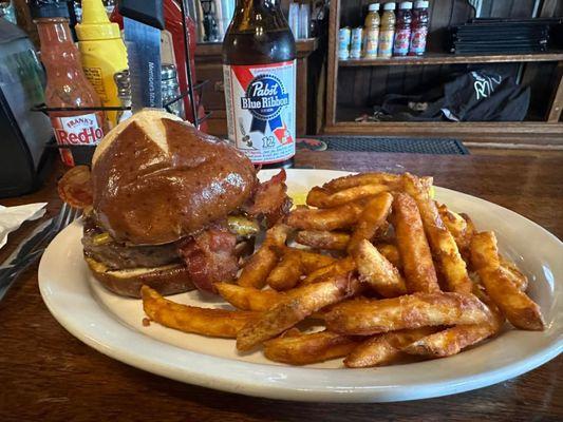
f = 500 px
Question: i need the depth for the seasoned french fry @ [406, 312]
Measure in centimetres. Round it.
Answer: Looks like 27 centimetres.

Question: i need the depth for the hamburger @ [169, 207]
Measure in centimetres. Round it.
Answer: Looks like 33 centimetres.

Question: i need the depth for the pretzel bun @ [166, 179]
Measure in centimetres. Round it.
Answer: Looks like 33 centimetres.

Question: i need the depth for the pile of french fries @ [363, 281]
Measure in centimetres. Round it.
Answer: Looks like 29 centimetres.

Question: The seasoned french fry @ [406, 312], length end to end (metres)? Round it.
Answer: It's 0.09 metres long.

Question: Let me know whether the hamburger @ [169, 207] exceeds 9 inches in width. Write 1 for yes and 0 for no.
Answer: 0

